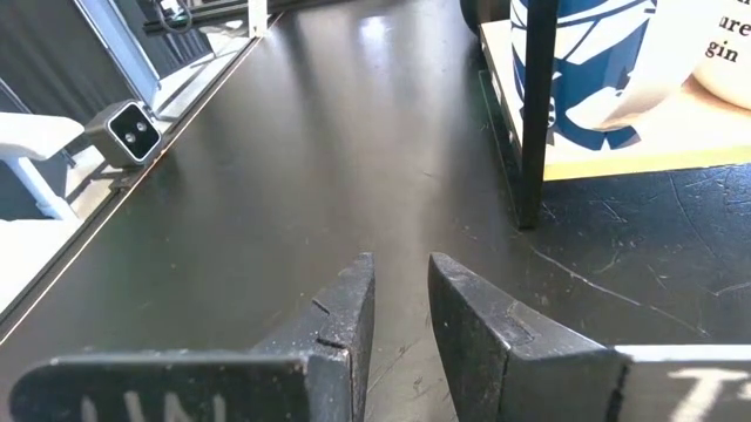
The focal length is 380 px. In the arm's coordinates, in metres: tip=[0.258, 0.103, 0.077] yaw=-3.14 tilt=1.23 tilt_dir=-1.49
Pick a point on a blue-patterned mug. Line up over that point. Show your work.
Blue-patterned mug: pixel (593, 65)
Going straight down, the gripper lands at: (441, 398)
Gap right in the image ≈ 0.081 m
Gap up in the image ≈ 0.081 m
Image right, in the arm's axes = (cos(yaw), sin(yaw)) = (cos(-3.14), sin(-3.14)) = (-1.000, -0.002)
Image up, in the arm's axes = (-sin(yaw), cos(yaw)) = (0.002, -1.000)
Move = gap right × image right + gap up × image up = 0.081 × (-1.000, -0.002) + 0.081 × (0.002, -1.000) = (-0.081, -0.081) m
Goal = tip + move = (0.258, 0.103) + (-0.081, -0.081) = (0.177, 0.022) m
Distance to move = √((-0.081)² + (-0.081)²) = 0.115 m
Lined up to begin with (within 0.02 m)? 0.115 ≥ 0.02, so no
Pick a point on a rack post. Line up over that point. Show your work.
Rack post: pixel (534, 117)
Going straight down, the gripper lands at: (441, 398)
Gap right in the image ≈ 0.061 m
Gap up in the image ≈ 0.086 m
Image right, in the arm's axes = (cos(yaw), sin(yaw)) = (cos(-3.14), sin(-3.14)) = (-1.000, -0.002)
Image up, in the arm's axes = (-sin(yaw), cos(yaw)) = (0.002, -1.000)
Move = gap right × image right + gap up × image up = 0.061 × (-1.000, -0.002) + 0.086 × (0.002, -1.000) = (-0.061, -0.086) m
Goal = tip + move = (0.258, 0.103) + (-0.061, -0.086) = (0.197, 0.017) m
Distance to move = √((-0.061)² + (-0.086)²) = 0.105 m
Lined up to begin with (within 0.02 m)? 0.105 ≥ 0.02, so no
